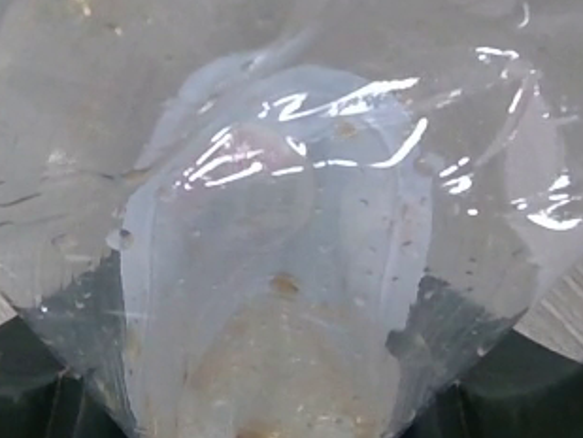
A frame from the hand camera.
I'm trying to figure out if the surface at (16, 150) or the surface at (425, 27) is closer to the camera. Which? The surface at (16, 150).
From the camera's viewpoint, is the surface at (95, 85) closer in than the surface at (576, 63)? Answer yes or no. Yes.
Find the depth of the surface at (465, 129). 11 inches.
How far off is the surface at (233, 70) from whoever took this picture? 11 inches.
I need the actual distance from the surface at (465, 129) to the surface at (233, 70), not the on-screen one. 4 inches.
Could you check if the surface at (300, 19) is closer to the camera than 20 inches? Answer yes or no. Yes.
Checking: how far is the surface at (576, 63) from the surface at (95, 85)? 8 inches.
